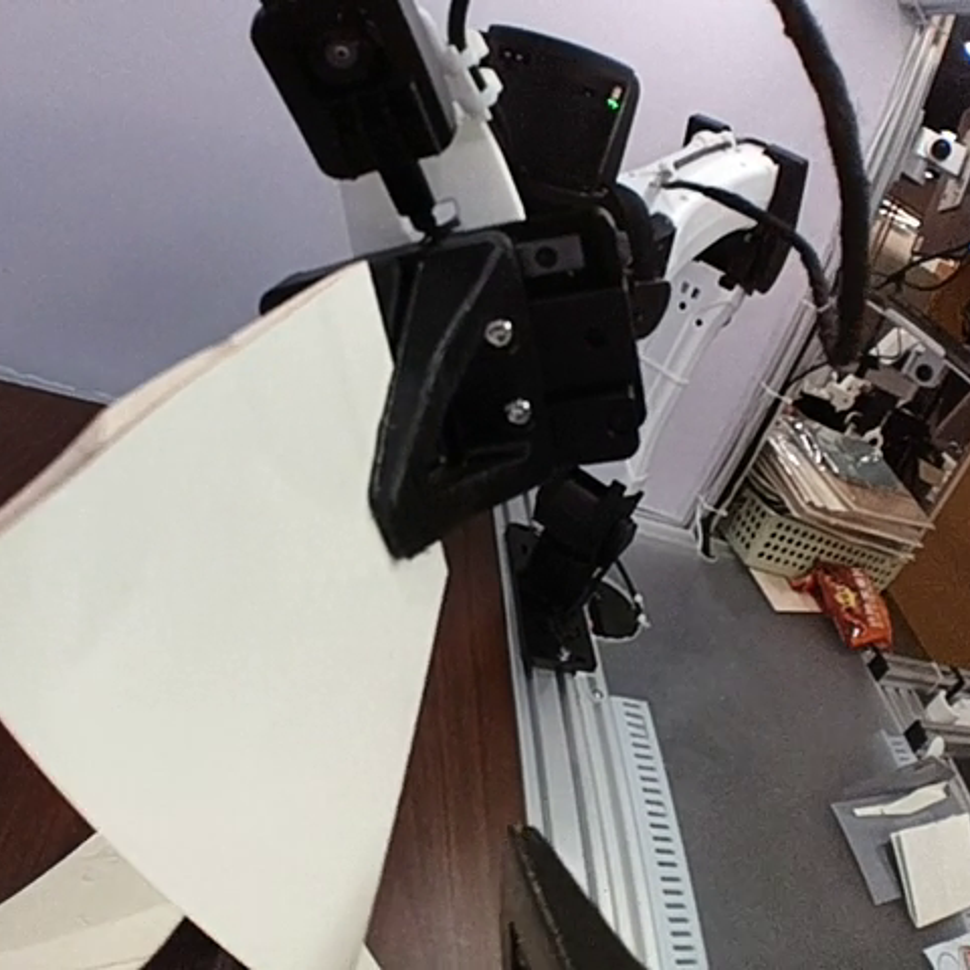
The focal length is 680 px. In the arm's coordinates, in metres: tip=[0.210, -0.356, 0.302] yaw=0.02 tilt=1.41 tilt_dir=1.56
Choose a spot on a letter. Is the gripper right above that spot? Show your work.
Letter: pixel (209, 667)
Where the gripper would land: (391, 865)
Gap right in the image ≈ -0.030 m
Gap up in the image ≈ 0.001 m
Image right, in the arm's axes = (cos(yaw), sin(yaw)) = (cos(0.02), sin(0.02)) = (1.000, 0.020)
Image up, in the arm's axes = (-sin(yaw), cos(yaw)) = (-0.020, 1.000)
Move = gap right × image right + gap up × image up = -0.030 × (1.000, 0.020) + 0.001 × (-0.020, 1.000) = (-0.030, 0.000) m
Target = tip + move = (0.210, -0.356) + (-0.030, 0.000) = (0.180, -0.356) m
Distance to move = √((-0.030)² + 0.000²) = 0.030 m
Lined up (within 0.02 m)? 0.030 ≥ 0.02, so no
